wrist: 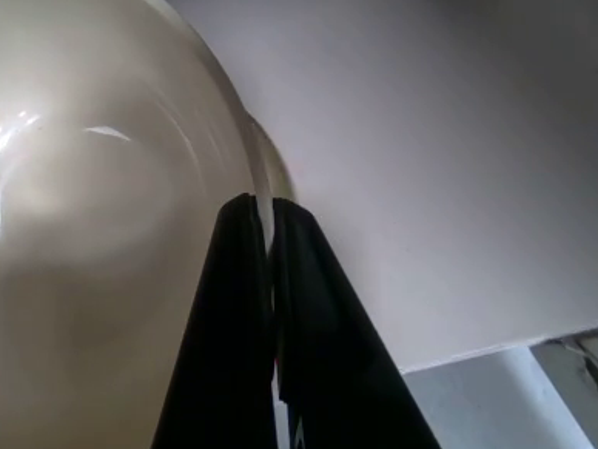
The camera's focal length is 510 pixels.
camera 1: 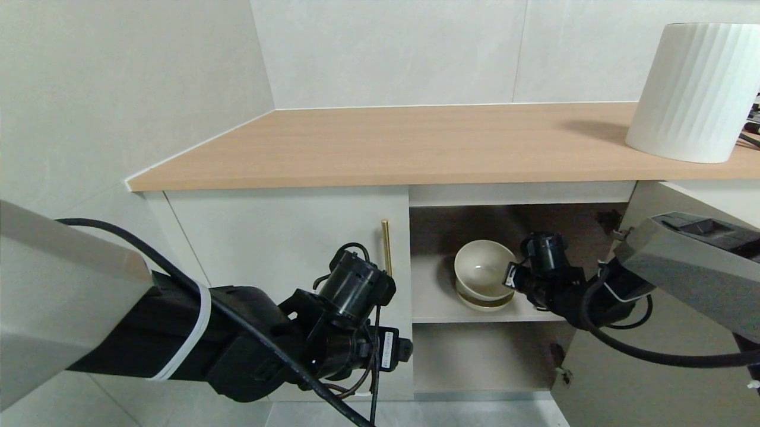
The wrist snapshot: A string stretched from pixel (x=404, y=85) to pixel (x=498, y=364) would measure 18.6 inches.
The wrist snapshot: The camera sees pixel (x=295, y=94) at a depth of 9.5 inches.
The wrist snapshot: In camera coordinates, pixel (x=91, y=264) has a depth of 7.0 inches.
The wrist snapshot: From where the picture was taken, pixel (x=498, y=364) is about 24.1 inches away.
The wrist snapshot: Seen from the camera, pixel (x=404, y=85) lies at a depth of 9.4 inches.
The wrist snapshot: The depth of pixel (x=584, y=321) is 7.9 inches.
